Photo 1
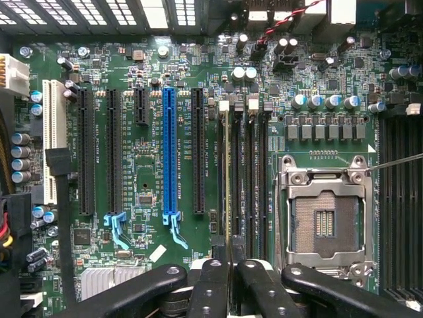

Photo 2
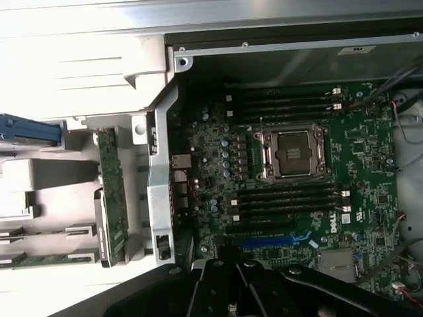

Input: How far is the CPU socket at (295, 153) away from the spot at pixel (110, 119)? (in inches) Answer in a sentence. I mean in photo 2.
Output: The vector from the CPU socket at (295, 153) to the spot at pixel (110, 119) has a length of 10 in.
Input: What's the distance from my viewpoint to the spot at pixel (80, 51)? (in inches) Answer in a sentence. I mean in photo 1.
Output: The estimated depth of the spot at pixel (80, 51) from the camera is 7 in.
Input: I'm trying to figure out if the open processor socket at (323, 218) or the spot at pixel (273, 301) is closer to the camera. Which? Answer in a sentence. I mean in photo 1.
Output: Out of the open processor socket at (323, 218) and the spot at pixel (273, 301), closest to the camera is the spot at pixel (273, 301).
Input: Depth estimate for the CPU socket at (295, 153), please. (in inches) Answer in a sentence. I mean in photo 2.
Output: The CPU socket at (295, 153) has a depth from the camera of 14 in.
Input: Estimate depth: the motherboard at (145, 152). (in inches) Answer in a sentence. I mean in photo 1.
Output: The distance from the camera to the motherboard at (145, 152) is 8 in.
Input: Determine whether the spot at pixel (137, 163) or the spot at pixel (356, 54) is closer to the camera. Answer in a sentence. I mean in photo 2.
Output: Out of the spot at pixel (137, 163) and the spot at pixel (356, 54), closest to the camera is the spot at pixel (356, 54).
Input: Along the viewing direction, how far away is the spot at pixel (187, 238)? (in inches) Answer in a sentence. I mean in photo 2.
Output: The camera is separated from the spot at pixel (187, 238) by 12 in.
